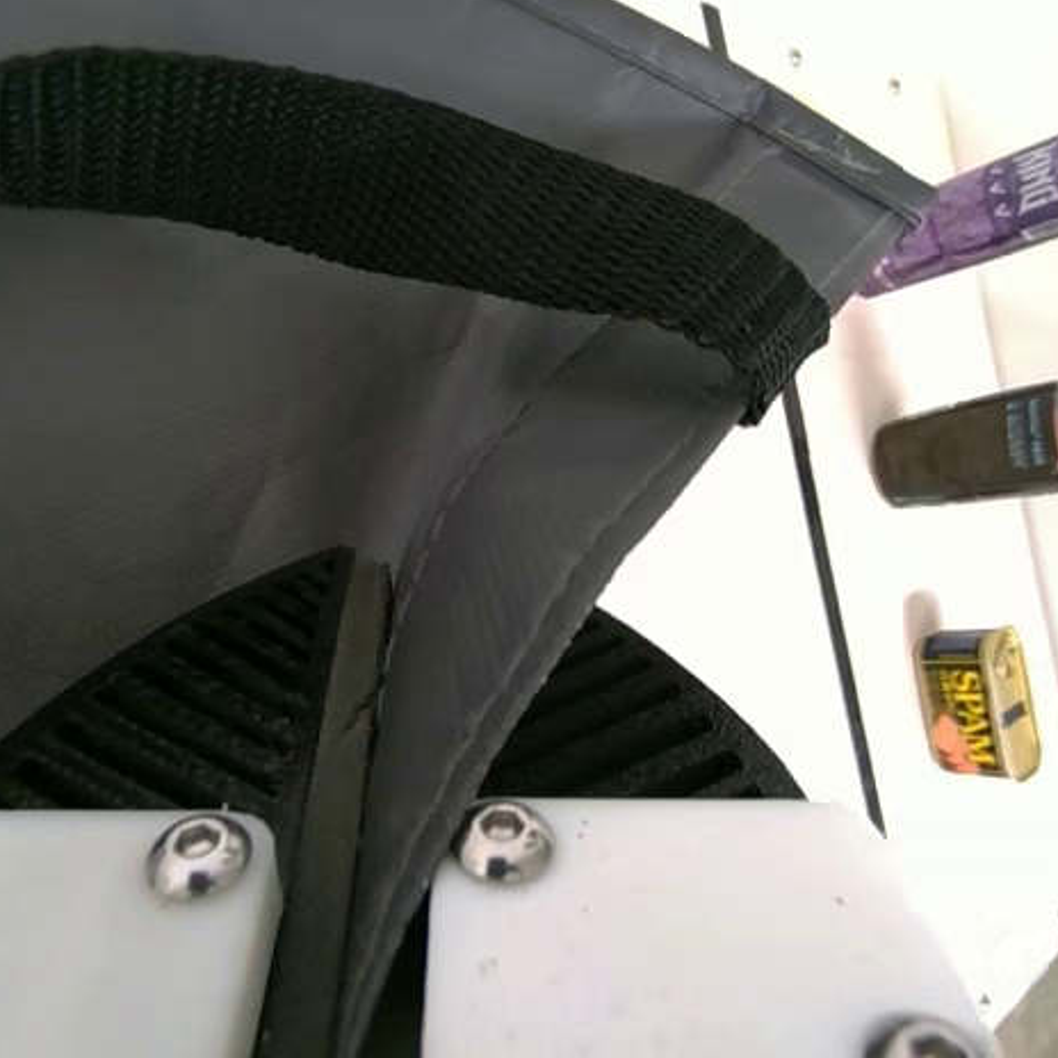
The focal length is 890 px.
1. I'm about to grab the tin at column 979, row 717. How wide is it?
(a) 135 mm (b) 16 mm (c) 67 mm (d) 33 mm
c
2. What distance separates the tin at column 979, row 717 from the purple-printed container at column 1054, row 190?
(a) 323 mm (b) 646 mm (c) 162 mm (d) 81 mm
a
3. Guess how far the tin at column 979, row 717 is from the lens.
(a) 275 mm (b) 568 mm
b
